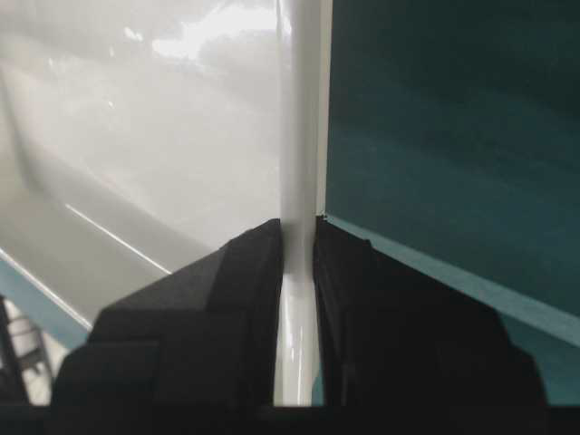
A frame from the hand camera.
Query: How far away from the viewer does pixel 570,102 sit, in meters?
Result: About 0.185 meters from the camera.
Query: From where this photo was taken, how far away is pixel 483,192, in meters?
Result: The depth is 0.217 meters.
Query: Length of the straight line joining pixel 483,192 and pixel 337,164, in meters?
Result: They're about 0.064 meters apart.
Query: Is pixel 535,207 farther from the camera than pixel 337,164? True or false?
Result: false
Query: Does the gap between the lens and pixel 478,186 exceed 0.4 meters? True or false?
Result: false
Query: Determine whether pixel 403,212 is located at a distance greater than 0.2 meters from the camera. True or false?
Result: true
Query: Guess how far pixel 532,335 is from the lens. I need it in meters.
Result: Roughly 0.227 meters from the viewpoint.
